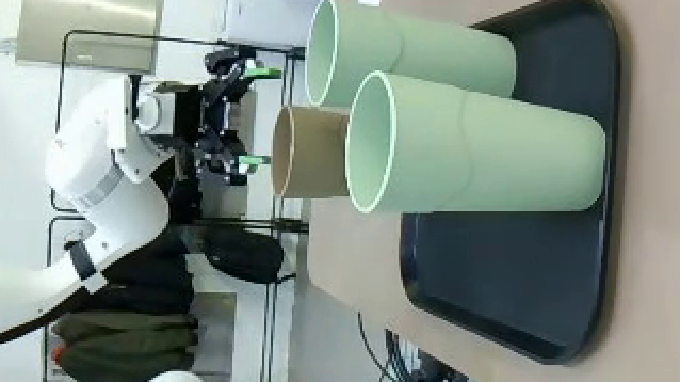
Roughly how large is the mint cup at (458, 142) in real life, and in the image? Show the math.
Actual size ≈ 17.3 cm
Edges: (346, 142), (606, 142)
Size in the image = 606 - 346 = 260 px
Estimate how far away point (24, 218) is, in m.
4.01
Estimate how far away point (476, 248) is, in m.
0.67
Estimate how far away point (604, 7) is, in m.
0.49
